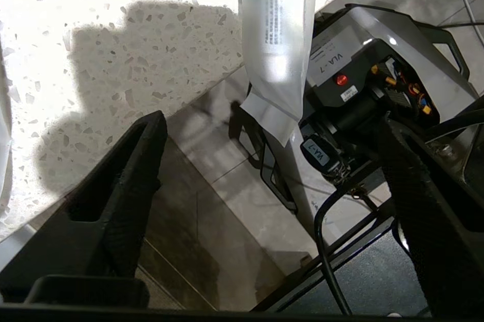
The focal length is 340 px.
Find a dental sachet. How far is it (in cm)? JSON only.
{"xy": [274, 30], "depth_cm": 12.3}
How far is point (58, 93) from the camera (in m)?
0.136
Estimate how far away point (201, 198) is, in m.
1.180
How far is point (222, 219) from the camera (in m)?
1.211
